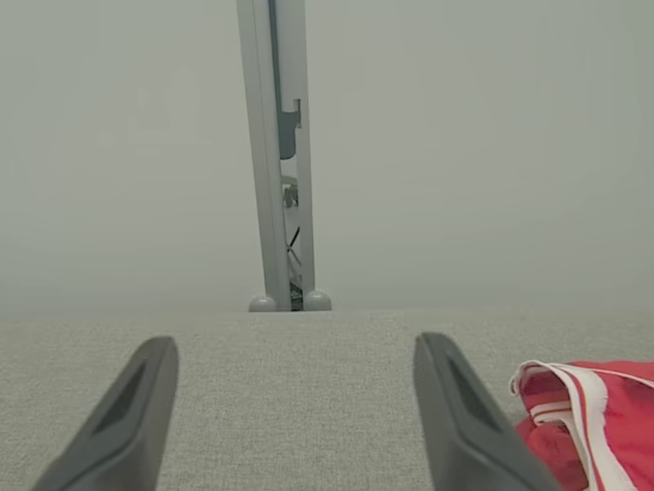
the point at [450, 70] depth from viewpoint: 73 cm
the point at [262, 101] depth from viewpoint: 74 cm
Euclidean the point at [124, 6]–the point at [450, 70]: 39 cm
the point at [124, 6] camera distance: 69 cm
